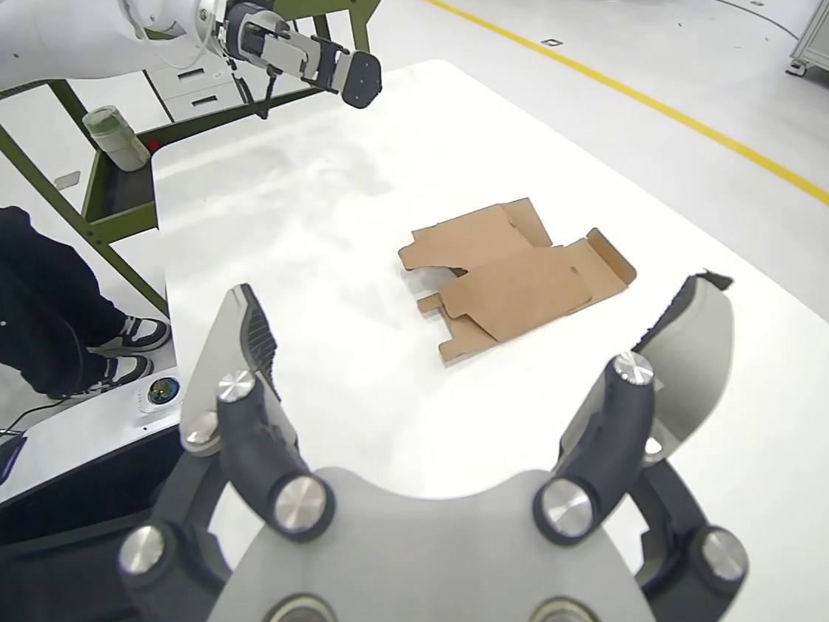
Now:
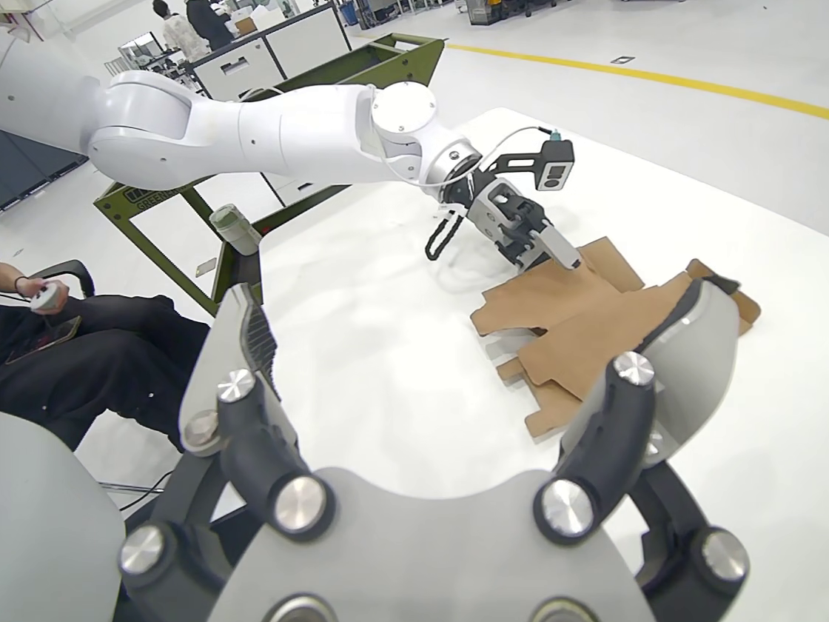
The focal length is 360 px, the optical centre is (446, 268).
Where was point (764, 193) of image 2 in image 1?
[648, 190]
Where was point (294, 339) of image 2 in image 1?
[195, 263]
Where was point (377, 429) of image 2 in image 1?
[293, 355]
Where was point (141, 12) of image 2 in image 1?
out of view
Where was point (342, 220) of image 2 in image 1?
[255, 143]
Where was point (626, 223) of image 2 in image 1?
[543, 189]
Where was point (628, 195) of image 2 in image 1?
[548, 165]
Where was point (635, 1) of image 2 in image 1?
out of view
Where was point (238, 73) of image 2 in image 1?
out of view
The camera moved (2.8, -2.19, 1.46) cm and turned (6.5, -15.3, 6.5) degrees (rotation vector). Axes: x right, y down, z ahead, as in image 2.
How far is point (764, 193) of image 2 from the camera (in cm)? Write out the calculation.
Same point in image 1: (648, 190)
Lens distortion: too large to triangulate
Estimated depth ≈ 125.7 cm
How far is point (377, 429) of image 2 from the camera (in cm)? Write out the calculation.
Same point in image 1: (293, 355)
Lens distortion: small
Corrected for the turn = (293, 355) rotated by (-6.5, 15.3, -6.5) degrees = (406, 403)
Parallax in x = 406 - 377 = 29 px
Pixels from centre = 406 - 446 = -40 px
Depth = (focal length × move right - pixels from centre × move ahead) / parallax = (360 × 2.8 - (-40) × 1.46) / 29 = (1008 - (-58.4)) / 29 = 1066.4 / 29 = 36.8 cm
